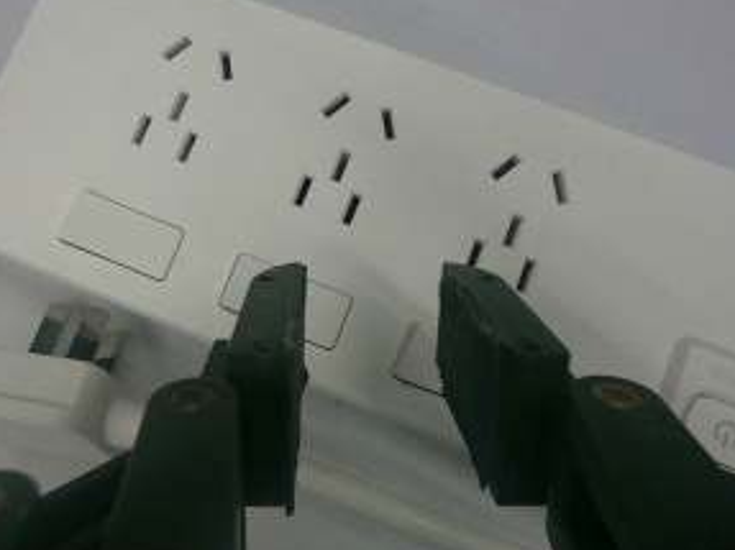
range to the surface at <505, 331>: 79 millimetres
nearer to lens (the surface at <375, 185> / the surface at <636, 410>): the surface at <636, 410>
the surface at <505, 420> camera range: 76 millimetres
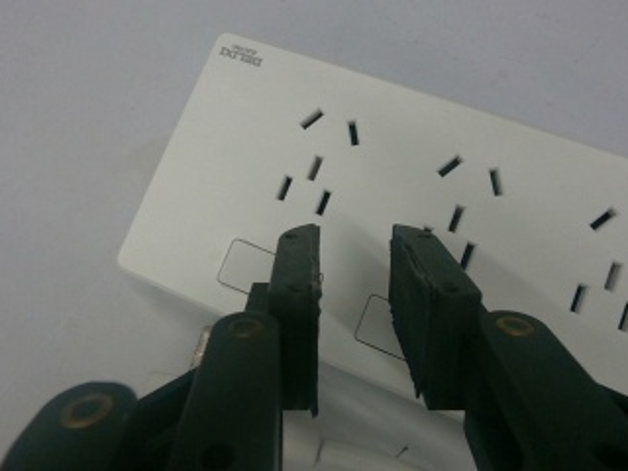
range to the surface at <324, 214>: 127 millimetres
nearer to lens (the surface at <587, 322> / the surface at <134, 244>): the surface at <587, 322>
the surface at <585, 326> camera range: 113 millimetres
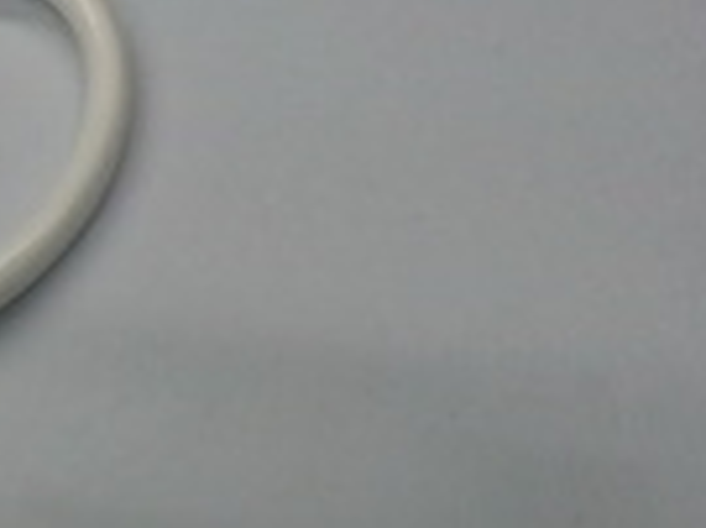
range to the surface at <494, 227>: 169 millimetres
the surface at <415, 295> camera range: 162 millimetres
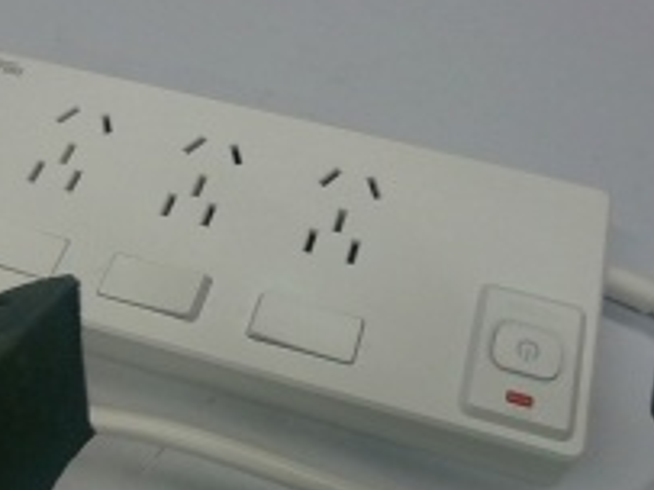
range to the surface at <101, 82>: 232 millimetres
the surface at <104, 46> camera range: 274 millimetres
